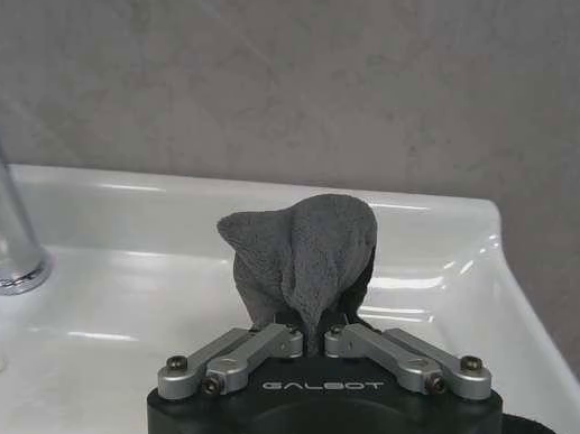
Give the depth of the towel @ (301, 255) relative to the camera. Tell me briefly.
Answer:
18.7 centimeters.
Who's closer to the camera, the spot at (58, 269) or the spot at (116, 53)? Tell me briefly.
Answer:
The spot at (116, 53).
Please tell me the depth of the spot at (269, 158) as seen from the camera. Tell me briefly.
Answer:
The spot at (269, 158) sits about 37.5 centimeters away.
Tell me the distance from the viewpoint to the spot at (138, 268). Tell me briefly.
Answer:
37.8 centimeters or so.
